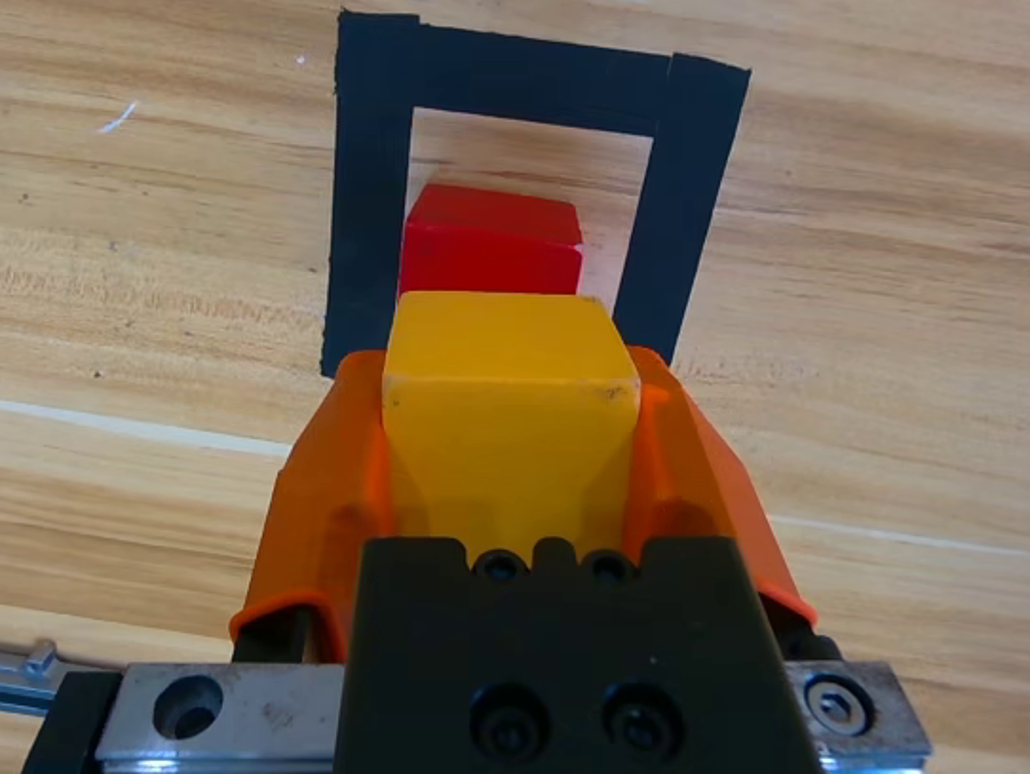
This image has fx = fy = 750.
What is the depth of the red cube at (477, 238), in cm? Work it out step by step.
Actual size ≈ 4.0 cm
Endpoints: (403, 241), (580, 236)
Apparent size = √((580 − 403)² + (241 − 236)²) = 177 px
Depth = focal length × actual size ÷ apparent size = 750 × 4.0 ÷ 177 = 16.9 cm
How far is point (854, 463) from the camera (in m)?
0.228
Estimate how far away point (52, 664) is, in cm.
28.3
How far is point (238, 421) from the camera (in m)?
0.237
